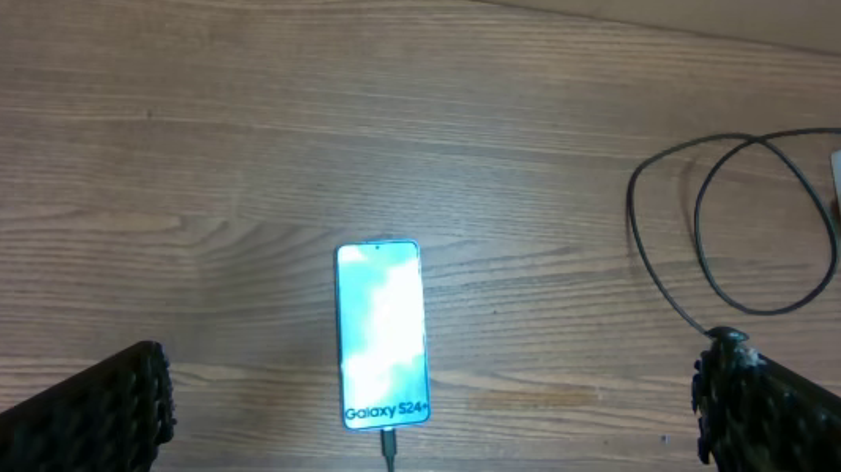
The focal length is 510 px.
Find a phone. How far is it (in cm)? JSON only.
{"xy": [377, 265], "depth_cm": 46.5}
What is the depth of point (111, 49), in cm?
47.6
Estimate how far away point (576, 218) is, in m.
0.516
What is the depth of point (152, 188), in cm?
45.5
